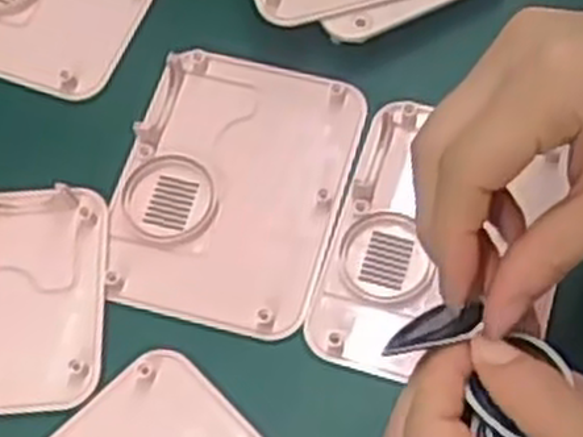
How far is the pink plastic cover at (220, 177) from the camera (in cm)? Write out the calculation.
Edges: (268, 66), (189, 323)
Actual size ≈ 11.9 cm
Apparent size = √((268 - 189)² + (323 - 66)²) = 269 px
Focal length ≈ 1040 px
Depth = focal length · actual size / apparent size = 1040 · 11.9 / 269 = 46.0 cm
